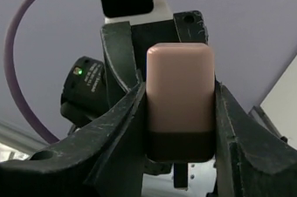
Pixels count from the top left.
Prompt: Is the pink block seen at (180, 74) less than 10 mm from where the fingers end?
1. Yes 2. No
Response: 2. No

